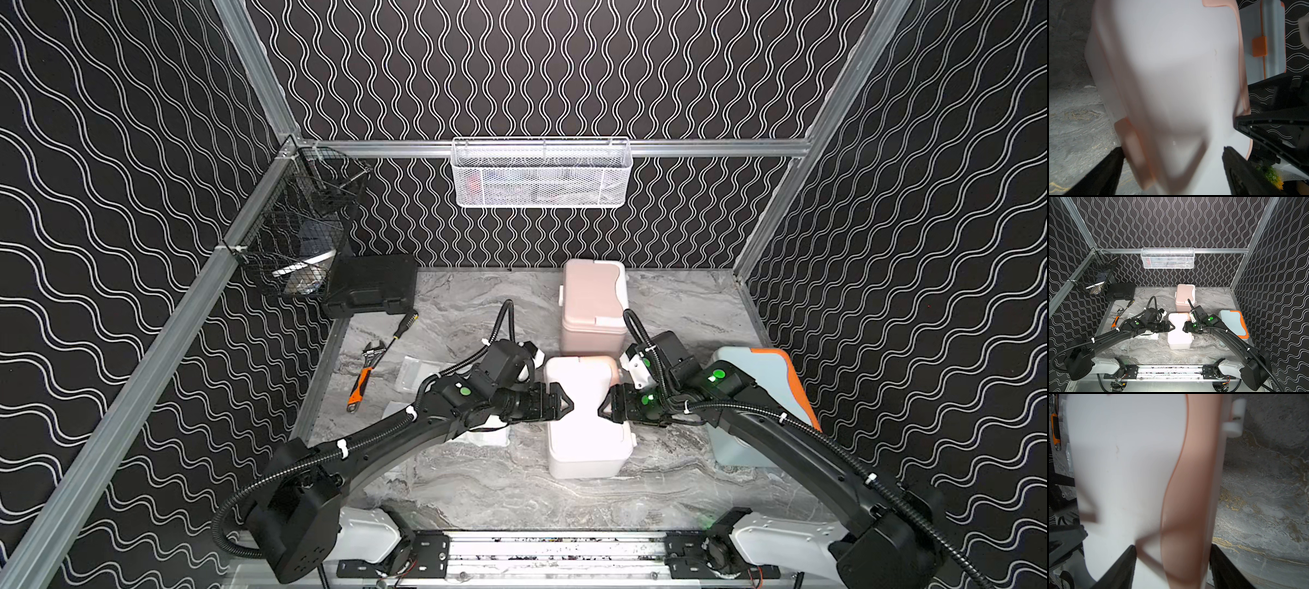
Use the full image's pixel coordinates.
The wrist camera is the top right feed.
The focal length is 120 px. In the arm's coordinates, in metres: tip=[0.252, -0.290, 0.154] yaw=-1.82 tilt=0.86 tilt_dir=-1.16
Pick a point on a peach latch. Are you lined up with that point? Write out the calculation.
Peach latch: at (1134, 152)
Spot straight below the gripper: (1117, 121)
Error right in the image ≈ -0.027 m, ignoring height (the point only appears right of the landing spot because of the viewpoint)
Error up in the image ≈ 0.006 m, ignoring height (the point only appears below the landing spot because of the viewpoint)
Image right, in the arm's axes = (cos(yaw), sin(yaw)) = (cos(-1.82), sin(-1.82)) = (-0.247, -0.969)
Image up, in the arm's axes = (-sin(yaw), cos(yaw)) = (0.969, -0.247)
Move = error right × image right + error up × image up = -0.027 × (-0.247, -0.969) + 0.006 × (0.969, -0.247) = (0.012, 0.025) m
New position = tip + move = (0.252, -0.290) + (0.012, 0.025) = (0.264, -0.265) m
Distance to move = √(0.012² + 0.025²) = 0.028 m
Lined up (within 0.02 m)? 0.028 ≥ 0.02, so no
